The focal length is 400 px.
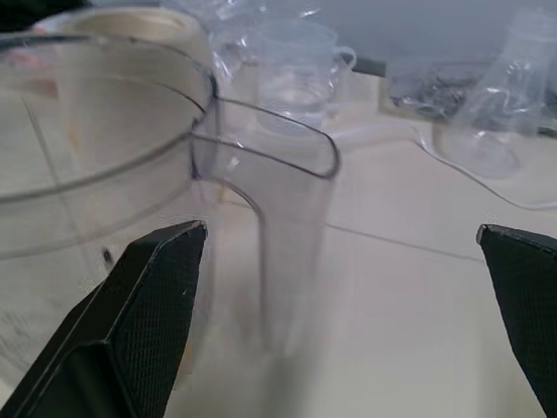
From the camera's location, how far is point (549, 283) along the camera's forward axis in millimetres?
73

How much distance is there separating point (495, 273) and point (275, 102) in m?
0.440

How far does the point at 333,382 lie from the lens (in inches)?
9.49

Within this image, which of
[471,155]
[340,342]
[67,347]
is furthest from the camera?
[471,155]

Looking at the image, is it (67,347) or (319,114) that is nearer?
(67,347)

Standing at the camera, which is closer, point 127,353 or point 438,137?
point 127,353

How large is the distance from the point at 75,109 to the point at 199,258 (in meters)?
0.154

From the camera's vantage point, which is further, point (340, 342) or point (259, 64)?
point (259, 64)

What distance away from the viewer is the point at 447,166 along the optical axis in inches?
17.02

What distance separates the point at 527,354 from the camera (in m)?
0.078

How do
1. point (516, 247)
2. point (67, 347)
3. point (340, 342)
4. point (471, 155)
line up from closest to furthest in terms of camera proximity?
1. point (67, 347)
2. point (516, 247)
3. point (340, 342)
4. point (471, 155)

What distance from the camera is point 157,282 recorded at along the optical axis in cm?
7.2

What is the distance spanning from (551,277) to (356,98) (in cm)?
50.3

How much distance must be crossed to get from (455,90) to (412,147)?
0.279 ft

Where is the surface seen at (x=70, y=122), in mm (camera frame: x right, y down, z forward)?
(-110, -45, 209)

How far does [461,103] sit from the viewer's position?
472 millimetres

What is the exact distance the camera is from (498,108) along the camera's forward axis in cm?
46.6

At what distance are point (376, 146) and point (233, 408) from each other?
32.5 cm

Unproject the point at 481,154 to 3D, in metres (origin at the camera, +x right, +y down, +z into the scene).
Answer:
(0.229, -0.061, 0.443)

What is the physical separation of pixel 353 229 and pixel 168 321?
0.284m

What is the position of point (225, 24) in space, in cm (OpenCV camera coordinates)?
(-7.7, -26.9, 58.0)

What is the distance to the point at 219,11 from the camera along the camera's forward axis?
0.578m

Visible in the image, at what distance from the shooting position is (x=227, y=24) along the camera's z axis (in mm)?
581
